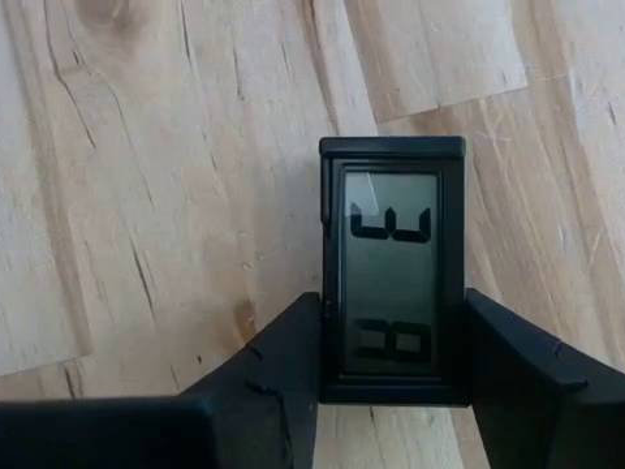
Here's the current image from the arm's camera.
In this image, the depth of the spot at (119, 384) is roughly 4.3 inches.
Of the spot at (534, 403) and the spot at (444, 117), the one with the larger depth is the spot at (444, 117).
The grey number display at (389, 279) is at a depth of 3.7 inches.
